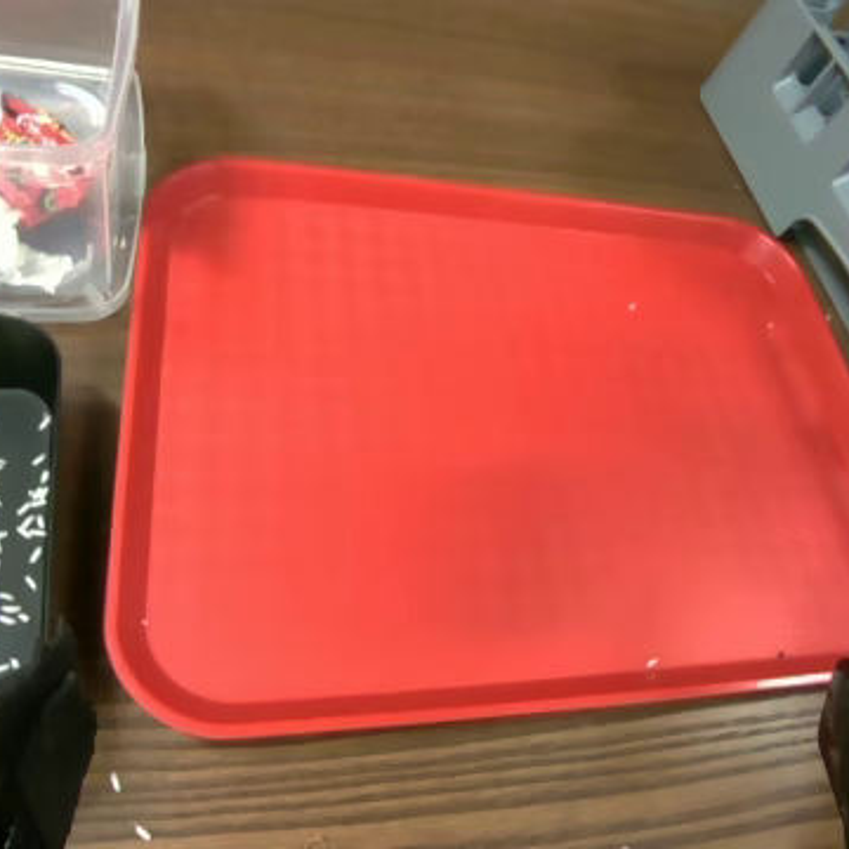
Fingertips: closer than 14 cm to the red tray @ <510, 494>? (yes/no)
no

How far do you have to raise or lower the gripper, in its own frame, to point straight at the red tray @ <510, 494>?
down by 12.1 cm

